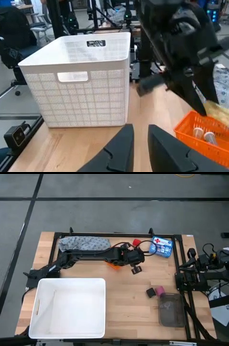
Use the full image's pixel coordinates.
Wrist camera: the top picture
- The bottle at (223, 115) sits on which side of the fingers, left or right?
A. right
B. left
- A.
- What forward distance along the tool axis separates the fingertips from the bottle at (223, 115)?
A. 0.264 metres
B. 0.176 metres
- B.
